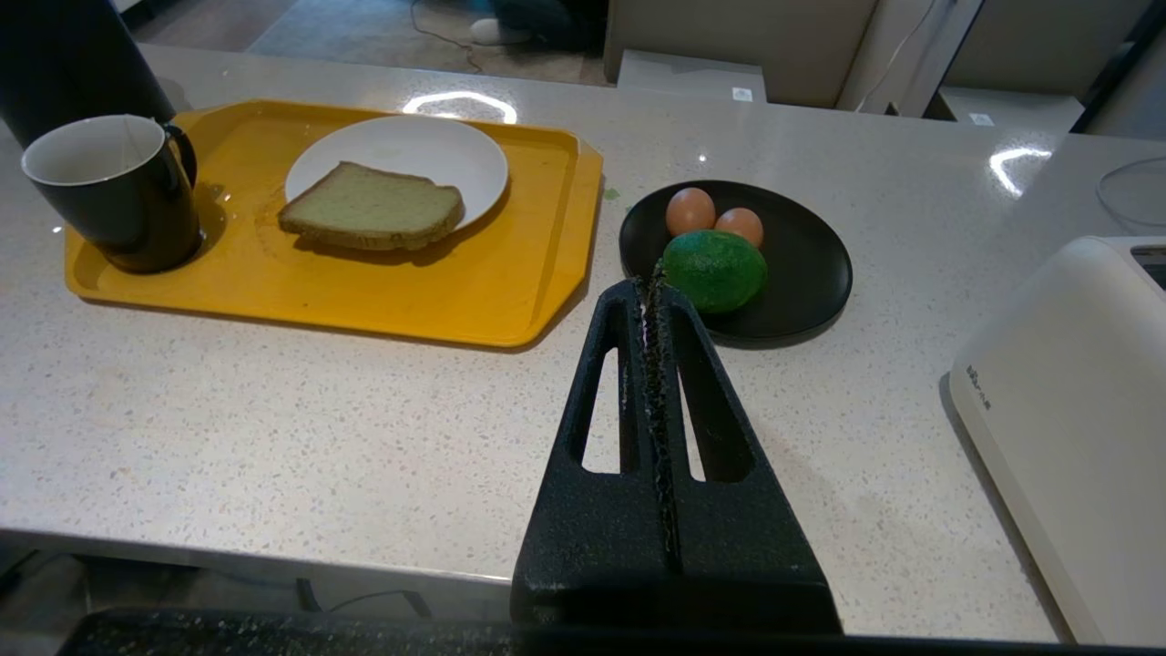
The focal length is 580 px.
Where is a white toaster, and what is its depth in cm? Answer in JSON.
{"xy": [1074, 400], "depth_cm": 32.7}
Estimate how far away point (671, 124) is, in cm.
68.9
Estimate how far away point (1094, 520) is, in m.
0.32
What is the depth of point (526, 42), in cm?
256.4
